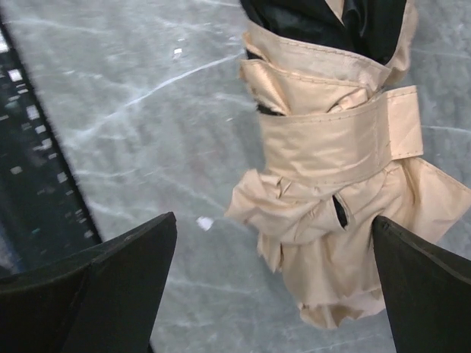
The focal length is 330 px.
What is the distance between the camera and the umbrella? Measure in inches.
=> 5.3 inches
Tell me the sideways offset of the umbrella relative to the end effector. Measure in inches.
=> 1.2 inches right
